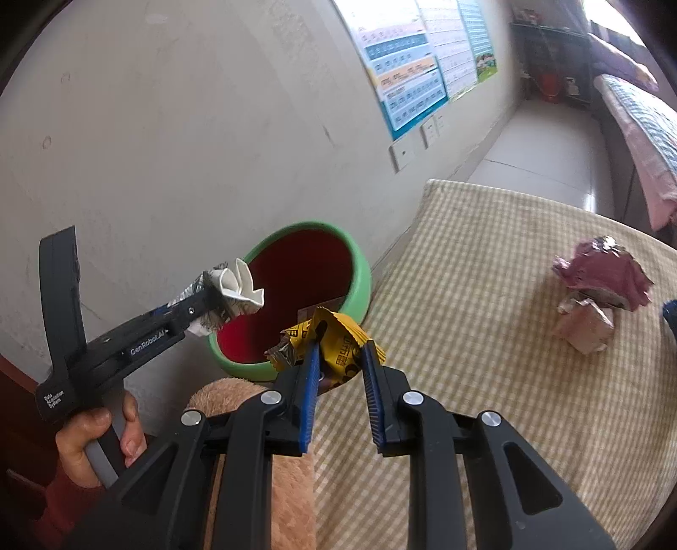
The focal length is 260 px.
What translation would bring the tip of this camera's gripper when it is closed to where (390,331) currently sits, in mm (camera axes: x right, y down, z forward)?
(54, 12, 143)

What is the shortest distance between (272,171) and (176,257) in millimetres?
251

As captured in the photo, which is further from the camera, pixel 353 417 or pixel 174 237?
pixel 174 237

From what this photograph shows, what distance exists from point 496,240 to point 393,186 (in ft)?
1.670

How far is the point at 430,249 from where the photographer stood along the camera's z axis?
0.314 m

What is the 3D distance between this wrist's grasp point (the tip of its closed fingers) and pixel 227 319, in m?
0.138

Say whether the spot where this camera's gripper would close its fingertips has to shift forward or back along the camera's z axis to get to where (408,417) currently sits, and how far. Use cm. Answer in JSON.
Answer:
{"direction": "back", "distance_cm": 6.0}

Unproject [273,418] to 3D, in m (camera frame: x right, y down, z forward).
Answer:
(-0.020, 0.040, 0.071)

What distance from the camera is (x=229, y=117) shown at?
1.188 ft

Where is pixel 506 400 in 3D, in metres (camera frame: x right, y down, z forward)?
(0.152, 0.104, 0.184)

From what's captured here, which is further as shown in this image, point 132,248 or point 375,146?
point 375,146

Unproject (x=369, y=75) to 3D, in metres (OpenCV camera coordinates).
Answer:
(0.076, -0.533, 0.494)

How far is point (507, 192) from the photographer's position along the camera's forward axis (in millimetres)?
315

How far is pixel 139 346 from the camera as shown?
11.8 cm

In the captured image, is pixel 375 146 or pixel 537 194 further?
pixel 537 194

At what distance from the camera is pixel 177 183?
0.359 meters

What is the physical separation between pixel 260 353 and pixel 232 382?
0.194m

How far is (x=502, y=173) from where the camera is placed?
968mm

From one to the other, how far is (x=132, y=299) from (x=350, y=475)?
46.2 centimetres

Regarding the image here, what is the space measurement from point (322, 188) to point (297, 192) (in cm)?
6.8

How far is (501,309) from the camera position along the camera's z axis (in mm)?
234

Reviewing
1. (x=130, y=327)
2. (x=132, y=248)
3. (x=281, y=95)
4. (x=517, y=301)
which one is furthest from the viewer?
(x=281, y=95)

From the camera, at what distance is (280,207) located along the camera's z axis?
0.520 m

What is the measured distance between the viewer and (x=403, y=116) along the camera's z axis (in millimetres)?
630

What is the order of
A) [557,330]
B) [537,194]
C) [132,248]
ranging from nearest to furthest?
[557,330] < [132,248] < [537,194]

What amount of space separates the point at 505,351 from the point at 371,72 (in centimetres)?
67.6

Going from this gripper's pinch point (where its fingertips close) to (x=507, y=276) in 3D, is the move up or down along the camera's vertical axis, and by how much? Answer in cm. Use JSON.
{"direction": "up", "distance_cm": 4.8}
